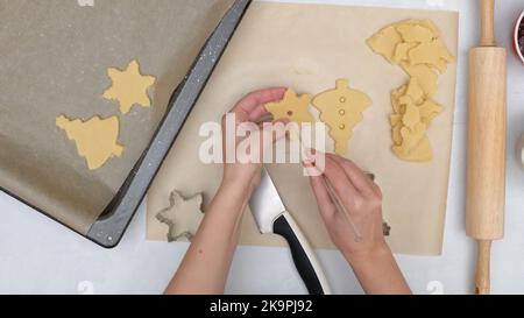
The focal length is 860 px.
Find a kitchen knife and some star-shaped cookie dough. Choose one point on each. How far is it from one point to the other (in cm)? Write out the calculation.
Kitchen knife: pixel (289, 231), depth ≈ 107.9 cm
Star-shaped cookie dough: pixel (129, 87), depth ≈ 107.0 cm
Gap across the image ≈ 26.8 cm
Depth gap = 107.9 - 107.0 = 0.9 cm
Distance = √(gap across the image² + depth gap²) = √(26.8² + 0.9²) = 26.8 cm
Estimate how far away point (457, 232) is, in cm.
109.8
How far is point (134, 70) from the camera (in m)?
1.070
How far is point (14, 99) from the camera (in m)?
1.066
